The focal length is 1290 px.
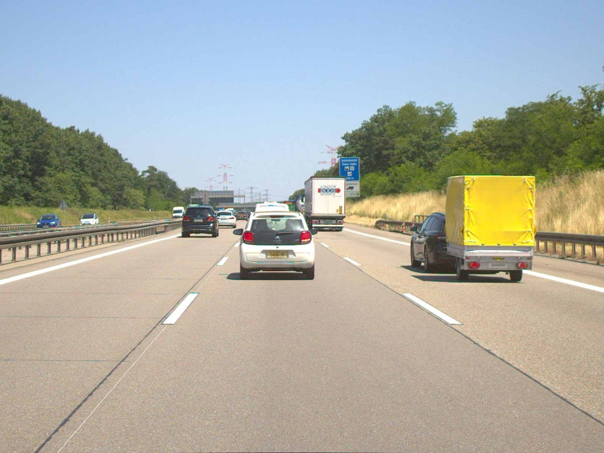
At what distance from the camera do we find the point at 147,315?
18.4m

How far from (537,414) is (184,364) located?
416 centimetres

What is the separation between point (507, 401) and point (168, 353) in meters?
4.53

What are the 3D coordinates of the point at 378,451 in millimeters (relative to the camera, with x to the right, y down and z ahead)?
(486, 1430, 8288)

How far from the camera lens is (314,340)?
15.2 metres

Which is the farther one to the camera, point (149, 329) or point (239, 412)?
point (149, 329)

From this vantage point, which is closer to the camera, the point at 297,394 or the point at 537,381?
the point at 297,394

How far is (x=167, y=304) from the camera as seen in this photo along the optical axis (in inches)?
804

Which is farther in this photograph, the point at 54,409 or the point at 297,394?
the point at 297,394

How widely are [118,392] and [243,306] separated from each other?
31.2ft

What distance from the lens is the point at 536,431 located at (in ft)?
29.7

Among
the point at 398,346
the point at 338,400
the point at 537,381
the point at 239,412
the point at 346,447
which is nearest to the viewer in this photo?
the point at 346,447

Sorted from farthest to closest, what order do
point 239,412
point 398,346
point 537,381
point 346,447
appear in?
point 398,346
point 537,381
point 239,412
point 346,447

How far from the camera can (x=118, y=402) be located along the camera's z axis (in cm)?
1032

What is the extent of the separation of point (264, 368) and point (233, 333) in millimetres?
3550

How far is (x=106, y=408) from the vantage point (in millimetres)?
9989

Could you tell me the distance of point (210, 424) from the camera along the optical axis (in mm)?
9183

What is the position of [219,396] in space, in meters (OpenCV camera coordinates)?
(-0.68, 1.39, 10.57)

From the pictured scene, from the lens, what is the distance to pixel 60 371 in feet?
39.6

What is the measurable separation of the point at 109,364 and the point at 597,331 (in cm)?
701

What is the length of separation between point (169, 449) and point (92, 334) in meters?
7.63

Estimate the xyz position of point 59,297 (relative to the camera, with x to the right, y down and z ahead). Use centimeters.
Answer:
(-411, 119, 2183)

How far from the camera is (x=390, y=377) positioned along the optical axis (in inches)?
468
